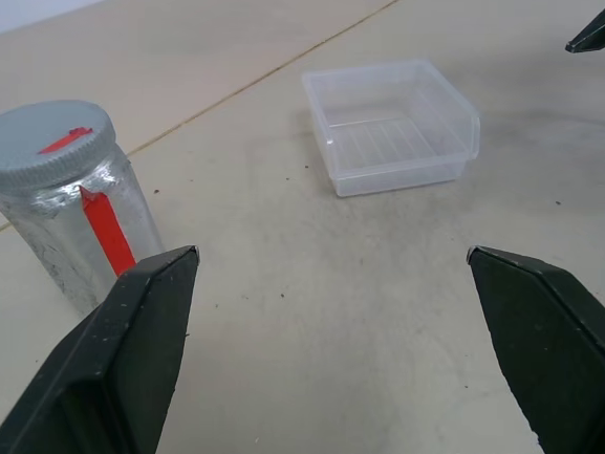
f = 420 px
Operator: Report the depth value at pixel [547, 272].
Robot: 7.8 centimetres
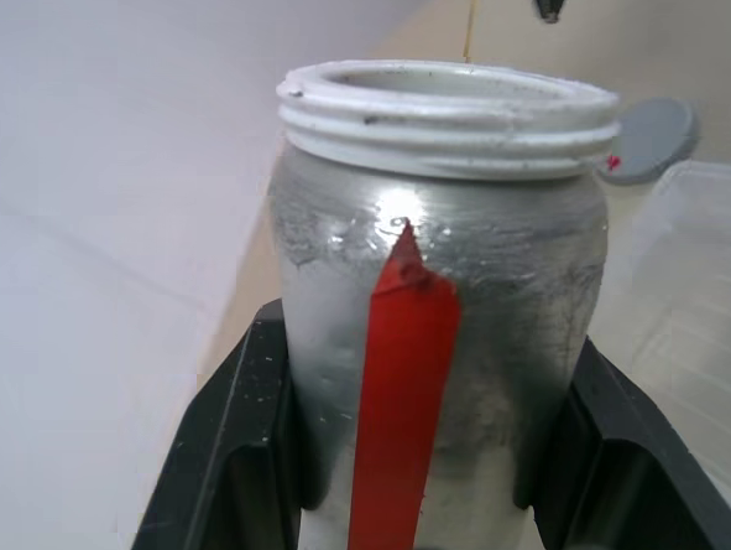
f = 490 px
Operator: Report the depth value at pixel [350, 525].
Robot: 6.7 centimetres
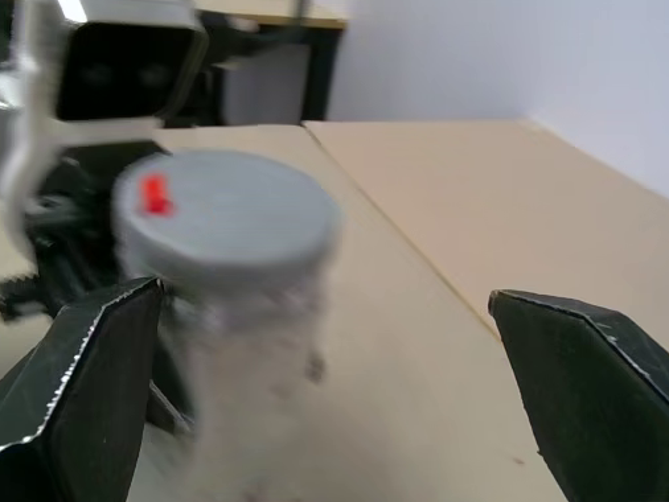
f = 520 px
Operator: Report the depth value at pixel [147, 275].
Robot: 10.5 centimetres
